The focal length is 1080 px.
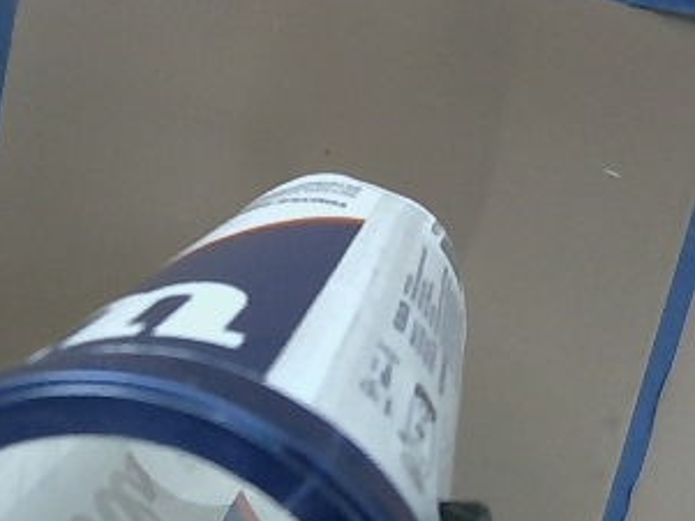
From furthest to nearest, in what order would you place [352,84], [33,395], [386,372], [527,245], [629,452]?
[629,452] → [527,245] → [352,84] → [386,372] → [33,395]

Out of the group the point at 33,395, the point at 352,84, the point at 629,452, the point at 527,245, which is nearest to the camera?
the point at 33,395

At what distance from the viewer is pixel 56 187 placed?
326mm

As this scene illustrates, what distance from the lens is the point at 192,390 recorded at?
4.96 inches

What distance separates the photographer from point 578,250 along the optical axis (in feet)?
1.210

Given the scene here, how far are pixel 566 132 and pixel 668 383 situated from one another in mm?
100

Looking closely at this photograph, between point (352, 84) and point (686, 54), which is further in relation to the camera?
point (686, 54)

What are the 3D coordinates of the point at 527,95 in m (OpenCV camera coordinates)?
(0.059, -0.054, 0.355)

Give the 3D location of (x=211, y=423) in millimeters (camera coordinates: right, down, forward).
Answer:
(-16, 19, 125)

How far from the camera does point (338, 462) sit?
4.98 inches

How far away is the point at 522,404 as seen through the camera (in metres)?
0.375

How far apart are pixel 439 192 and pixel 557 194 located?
0.136 feet

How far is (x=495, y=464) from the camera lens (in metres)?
0.376

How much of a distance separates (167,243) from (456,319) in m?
0.138

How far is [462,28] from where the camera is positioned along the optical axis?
0.346 meters

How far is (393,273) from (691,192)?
0.703 feet

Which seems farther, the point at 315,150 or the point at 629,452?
the point at 629,452

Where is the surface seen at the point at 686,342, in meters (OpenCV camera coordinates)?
(0.121, 0.029, 0.385)

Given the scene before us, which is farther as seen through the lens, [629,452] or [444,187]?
[629,452]

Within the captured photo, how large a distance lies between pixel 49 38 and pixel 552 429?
21.2 centimetres

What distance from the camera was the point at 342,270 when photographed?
0.604 ft

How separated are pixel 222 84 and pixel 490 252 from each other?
0.342 feet

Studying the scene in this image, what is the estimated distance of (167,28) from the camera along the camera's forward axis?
0.325m
